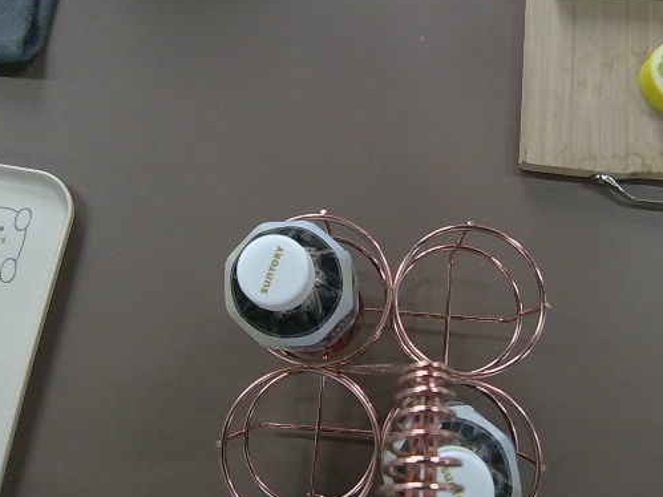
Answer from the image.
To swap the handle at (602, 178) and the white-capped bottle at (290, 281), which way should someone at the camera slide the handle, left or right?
left

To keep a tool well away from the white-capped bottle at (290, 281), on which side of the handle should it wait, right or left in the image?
right

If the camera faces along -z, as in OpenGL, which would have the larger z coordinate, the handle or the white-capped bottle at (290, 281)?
the white-capped bottle

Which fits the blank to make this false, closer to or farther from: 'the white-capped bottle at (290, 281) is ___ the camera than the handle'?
farther from

